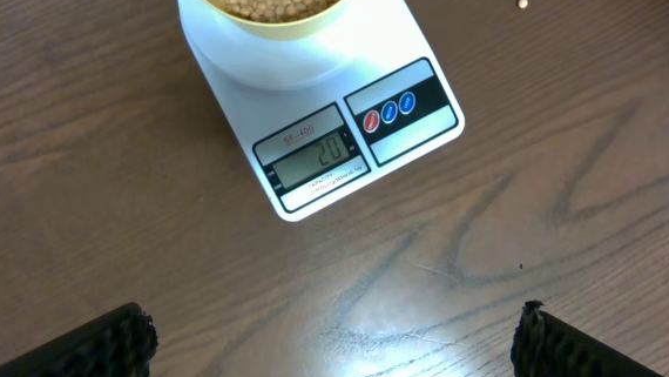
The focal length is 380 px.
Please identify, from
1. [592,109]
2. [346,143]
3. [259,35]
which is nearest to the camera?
[259,35]

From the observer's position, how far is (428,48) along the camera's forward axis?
27.3 centimetres

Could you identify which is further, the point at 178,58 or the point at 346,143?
the point at 178,58

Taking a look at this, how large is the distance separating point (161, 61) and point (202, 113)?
0.052m

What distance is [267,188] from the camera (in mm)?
269

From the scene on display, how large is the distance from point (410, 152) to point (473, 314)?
0.129 meters

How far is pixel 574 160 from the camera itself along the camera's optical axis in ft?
0.943

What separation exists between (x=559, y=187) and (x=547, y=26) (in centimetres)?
12.6

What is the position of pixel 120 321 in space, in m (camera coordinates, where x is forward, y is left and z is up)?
(0.085, 0.049, -0.030)

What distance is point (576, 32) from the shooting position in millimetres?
296

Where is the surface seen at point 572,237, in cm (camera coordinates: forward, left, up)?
(28.3, -17.9, -3.7)

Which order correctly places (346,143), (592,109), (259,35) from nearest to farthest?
(259,35)
(346,143)
(592,109)

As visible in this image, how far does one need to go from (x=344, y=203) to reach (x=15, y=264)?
250mm

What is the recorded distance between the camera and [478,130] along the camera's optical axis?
0.290 meters

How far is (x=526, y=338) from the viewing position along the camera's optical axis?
9.5cm

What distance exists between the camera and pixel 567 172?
0.287 metres

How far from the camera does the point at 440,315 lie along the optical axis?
0.278 metres

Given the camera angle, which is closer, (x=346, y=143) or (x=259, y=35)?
(x=259, y=35)

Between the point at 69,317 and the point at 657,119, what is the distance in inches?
18.51

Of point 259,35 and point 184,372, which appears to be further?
point 184,372

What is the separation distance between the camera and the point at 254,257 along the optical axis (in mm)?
283

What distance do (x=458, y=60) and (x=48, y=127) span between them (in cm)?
31.8

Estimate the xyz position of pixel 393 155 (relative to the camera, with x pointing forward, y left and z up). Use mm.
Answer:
(272, -42, 23)
